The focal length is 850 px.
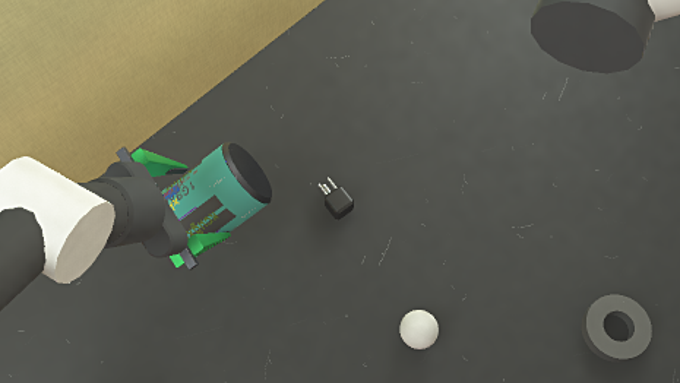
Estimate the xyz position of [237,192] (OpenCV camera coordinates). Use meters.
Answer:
(-0.097, 0.000, 0.808)

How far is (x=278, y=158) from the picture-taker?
98.9 centimetres

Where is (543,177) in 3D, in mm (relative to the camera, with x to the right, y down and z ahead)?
(231, -16, 982)

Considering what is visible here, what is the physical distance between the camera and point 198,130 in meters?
1.001

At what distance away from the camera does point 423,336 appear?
879mm

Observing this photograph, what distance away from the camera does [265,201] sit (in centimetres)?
82.8

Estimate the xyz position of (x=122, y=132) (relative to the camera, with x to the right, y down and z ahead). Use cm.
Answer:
(-31.3, -8.5, 121.3)

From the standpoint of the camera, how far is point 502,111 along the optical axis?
39.86 inches

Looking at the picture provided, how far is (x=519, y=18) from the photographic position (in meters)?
1.060

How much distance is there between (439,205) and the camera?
969 millimetres

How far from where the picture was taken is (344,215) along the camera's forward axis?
959mm

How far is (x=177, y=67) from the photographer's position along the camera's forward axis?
1195 mm
